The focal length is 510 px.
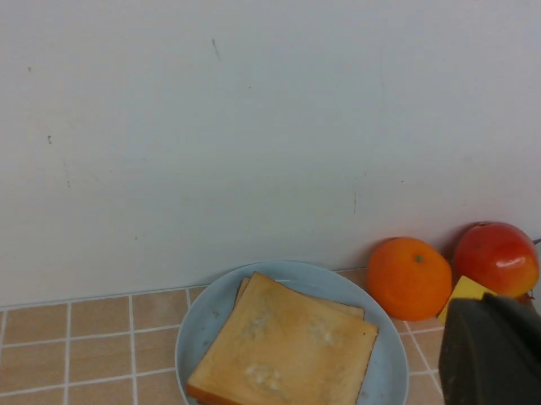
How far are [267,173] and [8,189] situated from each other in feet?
0.576

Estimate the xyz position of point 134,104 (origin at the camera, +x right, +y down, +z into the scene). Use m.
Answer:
(-0.083, -0.060, 0.317)

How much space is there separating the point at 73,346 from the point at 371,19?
315 millimetres

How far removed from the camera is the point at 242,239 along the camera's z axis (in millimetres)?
428

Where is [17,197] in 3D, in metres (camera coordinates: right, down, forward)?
(-0.170, -0.004, 0.349)

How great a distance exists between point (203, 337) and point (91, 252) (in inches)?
4.27

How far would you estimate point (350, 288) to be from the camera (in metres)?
0.437

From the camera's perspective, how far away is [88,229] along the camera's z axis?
38.1 cm

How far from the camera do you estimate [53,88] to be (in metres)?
0.299

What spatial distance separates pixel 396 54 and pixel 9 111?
241mm

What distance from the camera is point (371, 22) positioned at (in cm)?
31.7

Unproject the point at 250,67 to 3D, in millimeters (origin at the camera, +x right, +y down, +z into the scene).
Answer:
(-12, -84, 316)

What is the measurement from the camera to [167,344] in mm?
401

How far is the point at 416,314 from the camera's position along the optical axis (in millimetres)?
430

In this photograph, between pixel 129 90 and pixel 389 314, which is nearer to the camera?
pixel 129 90

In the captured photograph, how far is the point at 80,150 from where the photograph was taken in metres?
0.333

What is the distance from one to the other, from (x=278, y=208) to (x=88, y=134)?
15.6 cm

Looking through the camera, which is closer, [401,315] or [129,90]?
[129,90]

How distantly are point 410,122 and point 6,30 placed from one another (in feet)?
0.874

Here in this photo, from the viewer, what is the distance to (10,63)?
28.3 centimetres
